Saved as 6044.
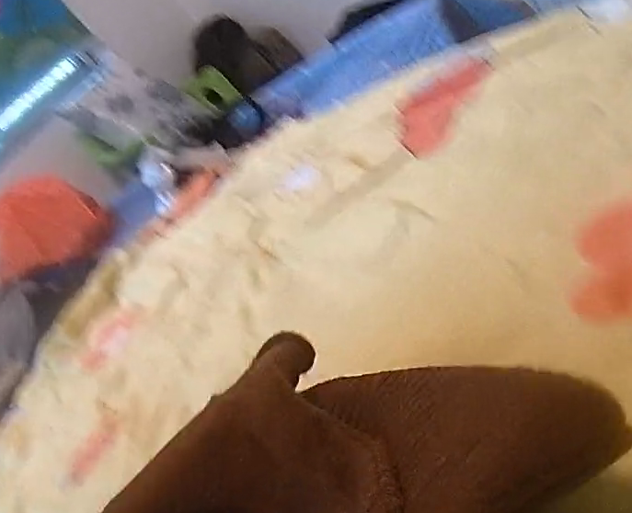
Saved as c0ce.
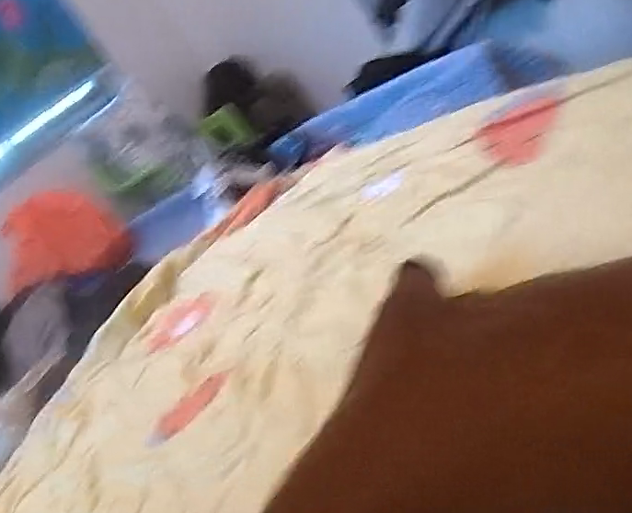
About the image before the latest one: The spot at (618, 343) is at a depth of 0.22 meters.
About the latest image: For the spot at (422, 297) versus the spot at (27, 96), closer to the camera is the spot at (422, 297).
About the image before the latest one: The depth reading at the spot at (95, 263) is 1.17 meters.
